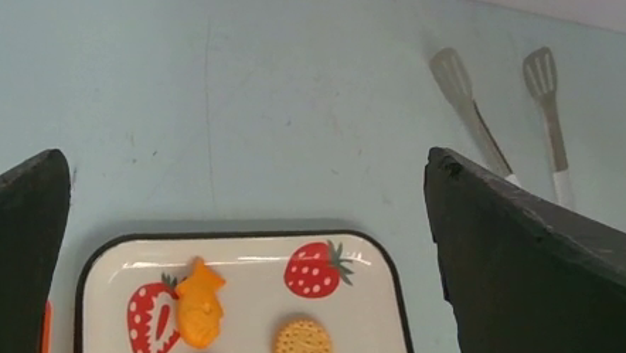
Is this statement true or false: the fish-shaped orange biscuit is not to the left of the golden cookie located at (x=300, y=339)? false
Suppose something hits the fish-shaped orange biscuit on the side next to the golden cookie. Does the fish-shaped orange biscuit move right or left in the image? left
